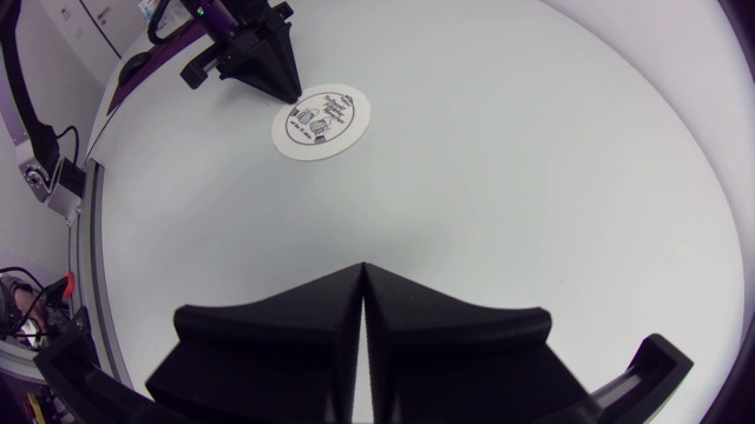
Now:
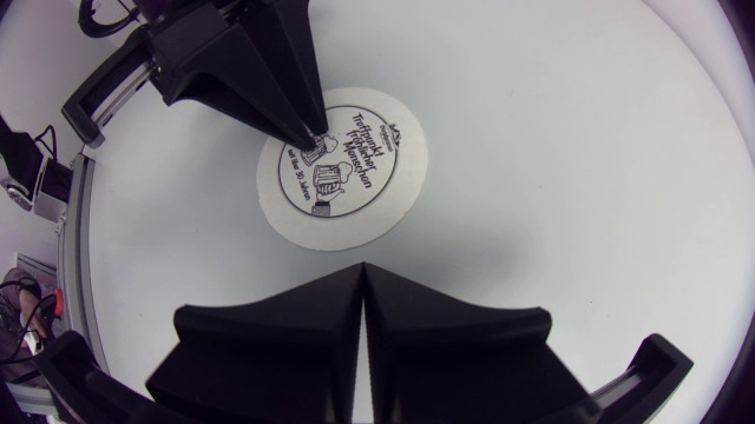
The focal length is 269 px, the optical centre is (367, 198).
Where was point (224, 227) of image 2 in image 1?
[248, 186]
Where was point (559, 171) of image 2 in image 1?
[460, 133]
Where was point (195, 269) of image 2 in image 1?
[223, 218]
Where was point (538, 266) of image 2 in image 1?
[450, 183]
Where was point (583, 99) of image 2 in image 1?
[481, 92]
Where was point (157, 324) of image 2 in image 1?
[182, 271]
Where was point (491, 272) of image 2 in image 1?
[419, 187]
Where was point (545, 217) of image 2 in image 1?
[451, 157]
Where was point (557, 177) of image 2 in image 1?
[458, 136]
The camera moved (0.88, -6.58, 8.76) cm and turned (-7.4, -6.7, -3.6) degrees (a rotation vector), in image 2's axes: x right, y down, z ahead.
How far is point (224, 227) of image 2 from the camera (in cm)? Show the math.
Match in image 1: (248, 186)
Lens distortion: too large to triangulate
Estimated depth ≈ 15.1 cm
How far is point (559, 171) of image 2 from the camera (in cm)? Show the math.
Match in image 1: (460, 133)
Lens distortion: too large to triangulate
Estimated depth ≈ 11.8 cm
